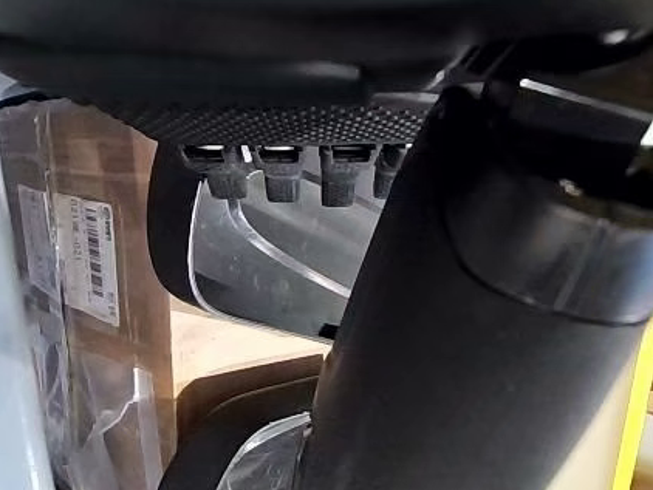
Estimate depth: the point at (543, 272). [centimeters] Its depth is about 6.3 cm.
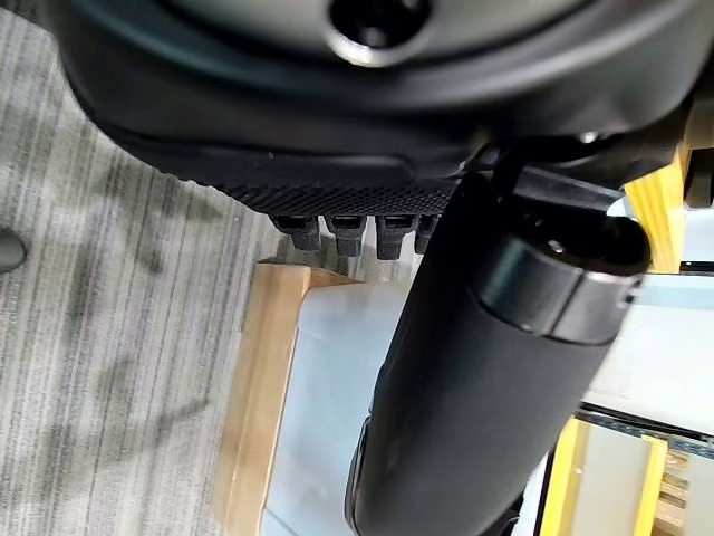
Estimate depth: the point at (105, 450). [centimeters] Its depth is about 55.0 cm.
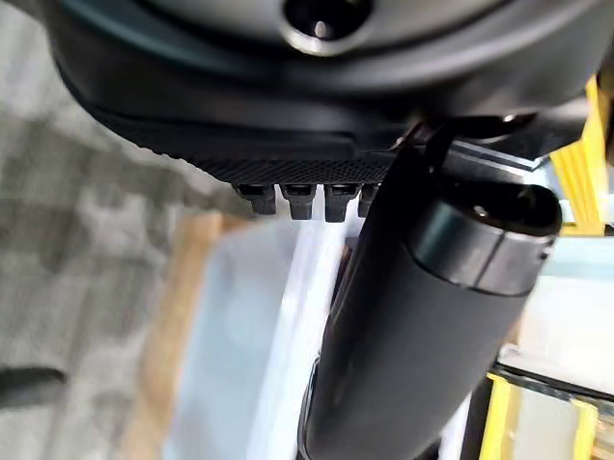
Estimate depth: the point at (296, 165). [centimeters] Its depth is about 8.5 cm.
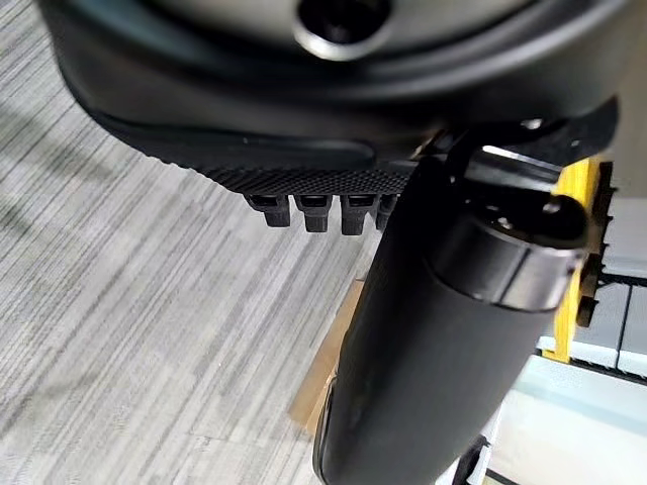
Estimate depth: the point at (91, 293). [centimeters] Its depth is about 55.0 cm.
